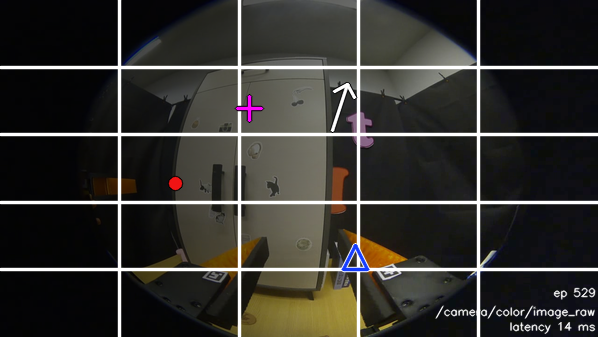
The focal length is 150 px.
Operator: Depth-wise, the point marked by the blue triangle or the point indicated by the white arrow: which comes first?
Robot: The point marked by the blue triangle
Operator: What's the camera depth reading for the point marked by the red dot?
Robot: 0.385 m
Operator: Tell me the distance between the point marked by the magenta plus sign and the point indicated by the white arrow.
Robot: 1.406 m
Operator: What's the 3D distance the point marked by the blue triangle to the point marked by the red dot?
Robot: 0.562 m
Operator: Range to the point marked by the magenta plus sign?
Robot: 0.428 m
